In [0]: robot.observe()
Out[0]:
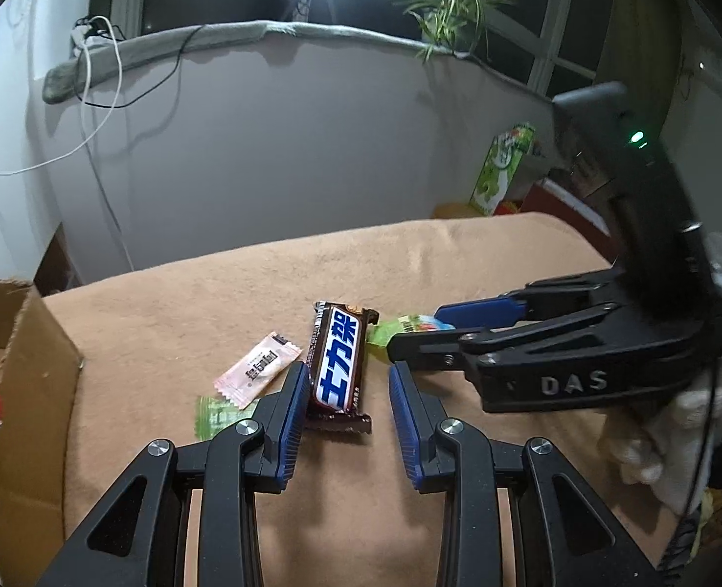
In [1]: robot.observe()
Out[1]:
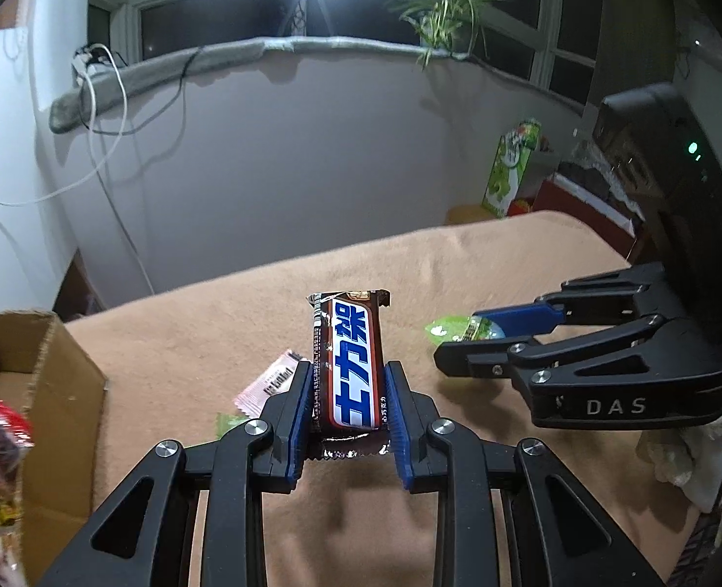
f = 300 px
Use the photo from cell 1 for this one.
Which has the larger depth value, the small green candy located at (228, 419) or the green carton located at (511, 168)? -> the green carton
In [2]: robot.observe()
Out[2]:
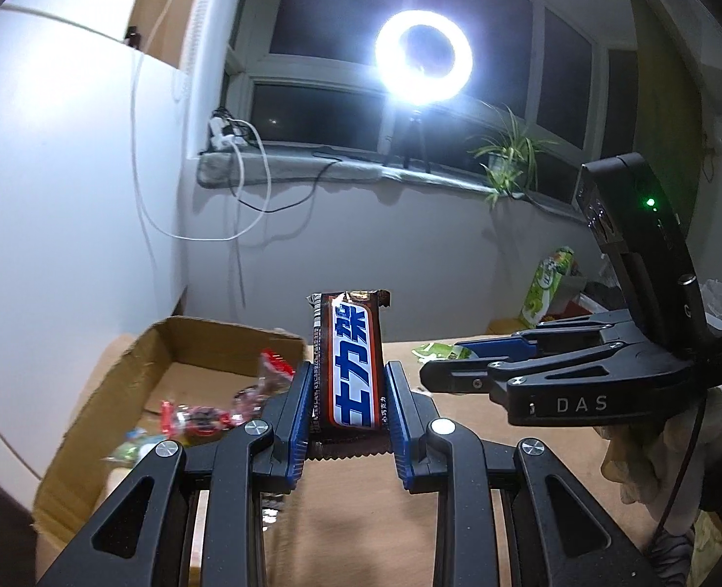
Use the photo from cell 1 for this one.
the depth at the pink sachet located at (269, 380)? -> 0.156 m
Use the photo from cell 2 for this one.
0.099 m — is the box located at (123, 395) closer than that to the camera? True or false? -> false
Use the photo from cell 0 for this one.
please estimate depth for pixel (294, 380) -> 0.103 m
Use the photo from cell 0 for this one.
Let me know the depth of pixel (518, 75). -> 1.358 m
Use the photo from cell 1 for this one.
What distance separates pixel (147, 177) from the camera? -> 0.437 m
